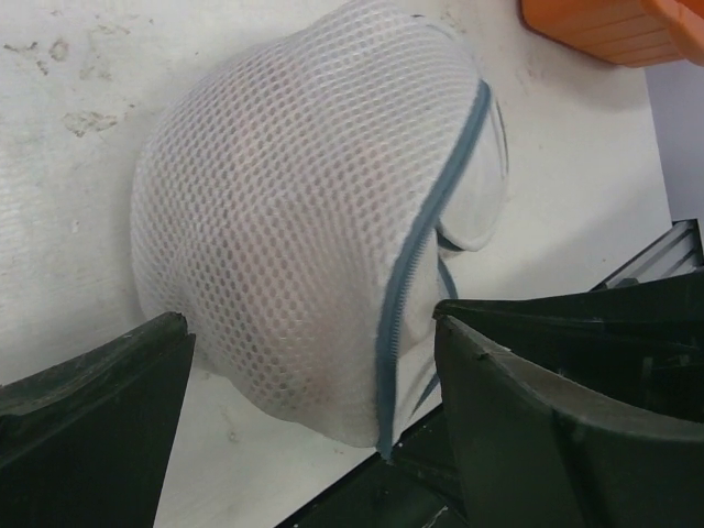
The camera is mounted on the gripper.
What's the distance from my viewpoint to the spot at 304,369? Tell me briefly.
The camera is 15.1 centimeters from the spot at 304,369.
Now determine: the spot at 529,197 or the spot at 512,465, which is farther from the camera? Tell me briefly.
The spot at 529,197 is more distant.
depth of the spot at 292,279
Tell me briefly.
14.4 centimeters, roughly.
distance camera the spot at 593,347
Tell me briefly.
The depth is 21.5 centimeters.
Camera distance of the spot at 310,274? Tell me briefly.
Its depth is about 14.3 centimeters.
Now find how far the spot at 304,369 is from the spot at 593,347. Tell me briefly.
13.8 centimeters
